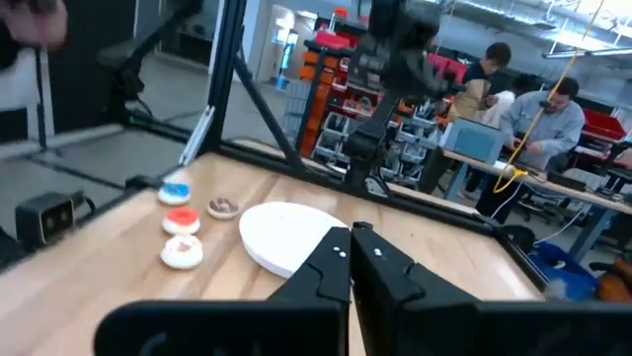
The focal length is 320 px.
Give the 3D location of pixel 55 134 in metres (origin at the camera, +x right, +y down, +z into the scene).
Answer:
(-1.877, -0.320, 2.275)

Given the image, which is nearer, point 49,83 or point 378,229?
point 378,229

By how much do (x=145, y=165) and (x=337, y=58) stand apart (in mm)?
1635

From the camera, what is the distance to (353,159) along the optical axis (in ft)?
2.473

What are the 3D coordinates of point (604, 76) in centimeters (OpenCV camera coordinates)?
(372.6, -132.8, 409.5)

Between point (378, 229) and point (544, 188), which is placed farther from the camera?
point (544, 188)

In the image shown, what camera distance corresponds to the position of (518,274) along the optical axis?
0.613 m

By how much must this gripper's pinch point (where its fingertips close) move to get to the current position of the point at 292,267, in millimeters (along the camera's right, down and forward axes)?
(-41, 95, 303)

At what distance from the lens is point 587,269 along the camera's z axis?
2337 mm

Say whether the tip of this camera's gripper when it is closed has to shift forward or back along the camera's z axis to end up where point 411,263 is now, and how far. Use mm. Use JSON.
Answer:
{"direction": "back", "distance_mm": 34}

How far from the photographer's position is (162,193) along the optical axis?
1.658 ft

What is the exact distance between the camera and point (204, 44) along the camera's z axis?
14.163ft

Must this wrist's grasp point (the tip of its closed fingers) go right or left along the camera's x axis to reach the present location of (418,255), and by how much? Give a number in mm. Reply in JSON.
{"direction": "right", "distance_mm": 172}

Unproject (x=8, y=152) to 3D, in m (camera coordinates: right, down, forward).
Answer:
(-1.939, -0.168, 1.992)

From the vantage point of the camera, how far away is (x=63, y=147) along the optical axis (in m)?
2.285

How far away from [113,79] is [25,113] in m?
1.941

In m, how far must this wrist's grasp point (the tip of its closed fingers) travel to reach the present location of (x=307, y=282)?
0.046

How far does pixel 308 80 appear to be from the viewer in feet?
8.166

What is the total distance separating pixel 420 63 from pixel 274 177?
1.306 ft

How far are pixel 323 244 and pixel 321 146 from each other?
2415 mm

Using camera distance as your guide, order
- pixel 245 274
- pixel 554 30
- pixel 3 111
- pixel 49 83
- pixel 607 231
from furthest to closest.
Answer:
1. pixel 554 30
2. pixel 607 231
3. pixel 49 83
4. pixel 3 111
5. pixel 245 274

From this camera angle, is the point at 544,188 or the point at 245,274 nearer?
the point at 245,274

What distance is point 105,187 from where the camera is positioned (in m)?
1.962

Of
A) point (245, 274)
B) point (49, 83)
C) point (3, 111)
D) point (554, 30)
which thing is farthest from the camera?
point (554, 30)

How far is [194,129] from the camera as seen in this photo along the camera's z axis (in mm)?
762

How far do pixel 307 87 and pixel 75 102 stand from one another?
1.727 metres

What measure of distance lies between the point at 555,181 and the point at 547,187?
13.0 centimetres
